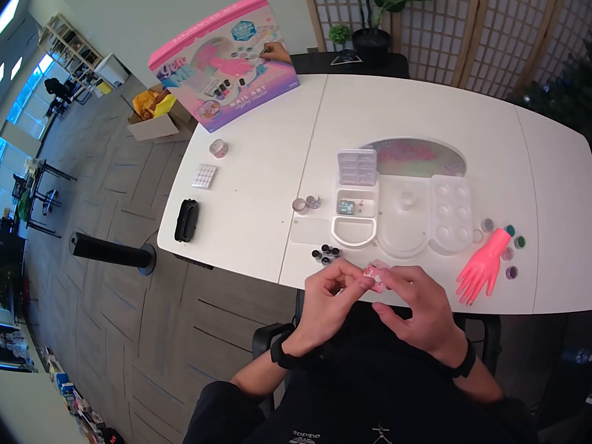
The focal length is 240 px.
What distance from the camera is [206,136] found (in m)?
0.676

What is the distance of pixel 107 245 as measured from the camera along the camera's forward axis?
6.300 feet

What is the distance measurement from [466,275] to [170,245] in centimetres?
73.2

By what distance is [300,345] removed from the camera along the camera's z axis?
0.307 metres

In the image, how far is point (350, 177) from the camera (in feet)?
1.542

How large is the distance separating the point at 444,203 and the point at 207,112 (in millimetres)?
642

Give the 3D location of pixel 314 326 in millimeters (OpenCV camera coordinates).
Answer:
(23, 135, 290)

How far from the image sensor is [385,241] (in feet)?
1.459

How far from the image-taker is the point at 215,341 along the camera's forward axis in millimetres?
1273

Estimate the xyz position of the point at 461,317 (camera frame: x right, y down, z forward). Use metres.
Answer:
(0.485, 0.289, 0.548)

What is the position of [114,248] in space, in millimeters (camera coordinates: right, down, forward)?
(-1785, 268, 1861)

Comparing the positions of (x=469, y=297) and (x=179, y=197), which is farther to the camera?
(x=179, y=197)

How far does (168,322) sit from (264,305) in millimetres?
781

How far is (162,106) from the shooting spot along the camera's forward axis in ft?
4.739

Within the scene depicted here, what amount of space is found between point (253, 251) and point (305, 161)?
0.245m

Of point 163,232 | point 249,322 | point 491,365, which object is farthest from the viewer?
point 249,322

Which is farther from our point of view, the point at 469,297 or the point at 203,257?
the point at 203,257

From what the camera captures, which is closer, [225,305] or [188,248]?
[188,248]

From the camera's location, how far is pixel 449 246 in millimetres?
398

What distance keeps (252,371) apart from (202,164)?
0.542 m

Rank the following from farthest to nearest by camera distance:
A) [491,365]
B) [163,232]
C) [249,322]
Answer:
[249,322]
[163,232]
[491,365]

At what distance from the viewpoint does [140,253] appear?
1.682 m

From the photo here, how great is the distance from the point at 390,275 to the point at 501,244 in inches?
13.25
